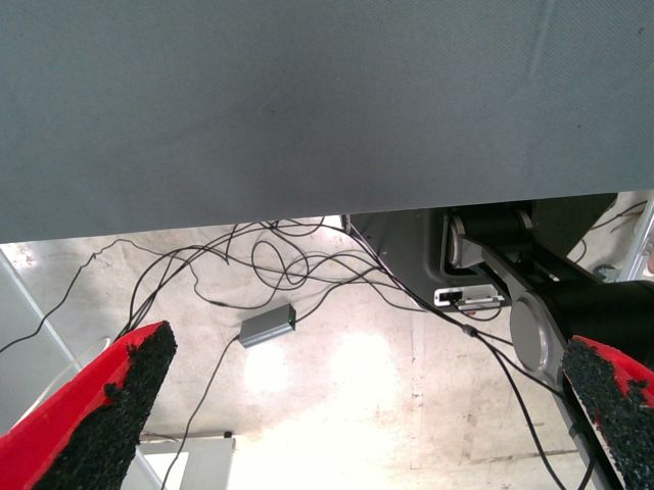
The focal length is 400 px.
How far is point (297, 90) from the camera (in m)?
0.192
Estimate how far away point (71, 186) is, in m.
0.217
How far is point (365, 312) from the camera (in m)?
1.551
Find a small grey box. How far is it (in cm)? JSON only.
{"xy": [276, 322], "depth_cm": 148.6}
